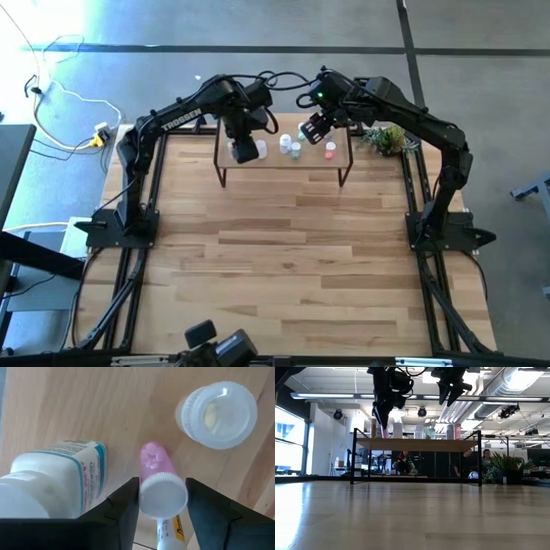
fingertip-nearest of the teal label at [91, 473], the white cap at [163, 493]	The white cap.
